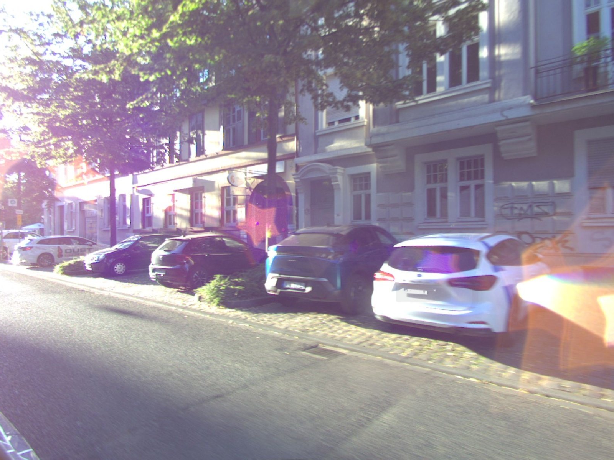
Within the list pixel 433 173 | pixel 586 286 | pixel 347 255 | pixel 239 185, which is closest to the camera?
pixel 347 255

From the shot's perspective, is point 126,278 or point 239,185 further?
point 239,185

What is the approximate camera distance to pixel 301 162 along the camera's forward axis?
1528 centimetres

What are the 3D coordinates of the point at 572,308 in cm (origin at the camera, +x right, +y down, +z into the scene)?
(508, 145, 748)

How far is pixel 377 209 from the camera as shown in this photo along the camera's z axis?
13.2 meters

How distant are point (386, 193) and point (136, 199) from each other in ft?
59.6

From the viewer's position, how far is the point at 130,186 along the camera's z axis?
25143mm

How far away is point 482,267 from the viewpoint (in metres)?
4.70

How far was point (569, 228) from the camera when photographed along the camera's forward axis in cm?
969

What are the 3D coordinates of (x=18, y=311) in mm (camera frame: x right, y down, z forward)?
(-5876, 1604, 7636)

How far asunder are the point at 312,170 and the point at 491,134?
6.16 metres

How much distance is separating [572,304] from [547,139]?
14.5 feet

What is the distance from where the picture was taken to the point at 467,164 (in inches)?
459

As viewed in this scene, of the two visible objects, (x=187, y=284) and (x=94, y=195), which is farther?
(x=94, y=195)

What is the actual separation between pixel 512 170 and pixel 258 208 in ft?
36.5

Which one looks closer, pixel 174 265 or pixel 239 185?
pixel 174 265

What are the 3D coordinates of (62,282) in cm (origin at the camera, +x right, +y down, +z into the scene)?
(-835, 175, 1284)

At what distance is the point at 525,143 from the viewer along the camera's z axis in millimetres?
9986

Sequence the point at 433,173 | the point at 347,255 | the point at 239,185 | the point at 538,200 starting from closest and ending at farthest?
the point at 347,255 → the point at 538,200 → the point at 433,173 → the point at 239,185

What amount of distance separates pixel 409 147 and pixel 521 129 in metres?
3.28

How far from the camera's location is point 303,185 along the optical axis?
15.2 meters

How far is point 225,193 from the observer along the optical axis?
18919 millimetres

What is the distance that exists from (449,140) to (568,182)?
10.7 ft
